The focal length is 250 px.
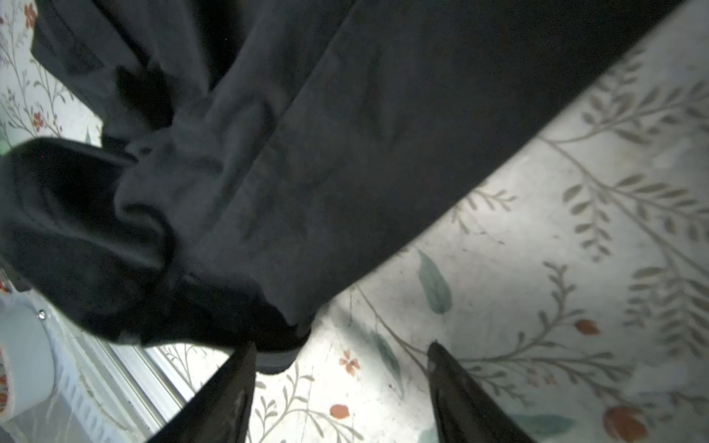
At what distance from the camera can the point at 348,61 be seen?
0.286 ft

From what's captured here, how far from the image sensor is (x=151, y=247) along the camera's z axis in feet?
0.35

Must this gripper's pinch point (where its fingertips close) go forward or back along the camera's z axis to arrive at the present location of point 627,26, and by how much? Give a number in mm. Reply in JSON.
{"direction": "back", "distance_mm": 20}

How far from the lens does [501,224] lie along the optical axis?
0.309 ft

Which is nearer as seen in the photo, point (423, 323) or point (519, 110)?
point (519, 110)

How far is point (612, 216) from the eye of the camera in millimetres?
83

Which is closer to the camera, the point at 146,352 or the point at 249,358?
the point at 249,358

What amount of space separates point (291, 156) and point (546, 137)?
0.09 meters

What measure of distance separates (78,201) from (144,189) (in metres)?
0.03

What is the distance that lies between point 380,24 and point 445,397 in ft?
0.38

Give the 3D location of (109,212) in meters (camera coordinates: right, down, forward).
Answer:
(-0.098, -0.002, 0.104)

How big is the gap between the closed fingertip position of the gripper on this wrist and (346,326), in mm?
26

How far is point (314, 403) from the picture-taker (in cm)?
13.0

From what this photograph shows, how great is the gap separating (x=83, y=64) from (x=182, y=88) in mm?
59

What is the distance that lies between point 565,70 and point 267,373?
0.566ft

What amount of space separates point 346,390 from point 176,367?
12.3 cm

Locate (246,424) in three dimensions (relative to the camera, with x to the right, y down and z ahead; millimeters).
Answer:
(-33, 66, 84)

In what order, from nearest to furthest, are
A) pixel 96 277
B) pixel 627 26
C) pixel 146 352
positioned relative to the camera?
pixel 627 26 < pixel 96 277 < pixel 146 352

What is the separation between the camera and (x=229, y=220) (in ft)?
0.34

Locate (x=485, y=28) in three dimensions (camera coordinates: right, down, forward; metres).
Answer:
(0.046, -0.057, 0.080)

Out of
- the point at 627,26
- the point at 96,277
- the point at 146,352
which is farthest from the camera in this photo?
the point at 146,352

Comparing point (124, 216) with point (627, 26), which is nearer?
point (627, 26)

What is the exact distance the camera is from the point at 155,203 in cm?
10.6

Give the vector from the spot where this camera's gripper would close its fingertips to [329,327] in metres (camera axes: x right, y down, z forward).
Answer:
(-0.005, 0.001, 0.029)

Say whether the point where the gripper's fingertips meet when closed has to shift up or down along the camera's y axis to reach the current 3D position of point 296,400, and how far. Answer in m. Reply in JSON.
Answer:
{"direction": "down", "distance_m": 0.043}

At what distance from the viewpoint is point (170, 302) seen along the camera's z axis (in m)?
0.12

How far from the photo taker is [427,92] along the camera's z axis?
0.09m
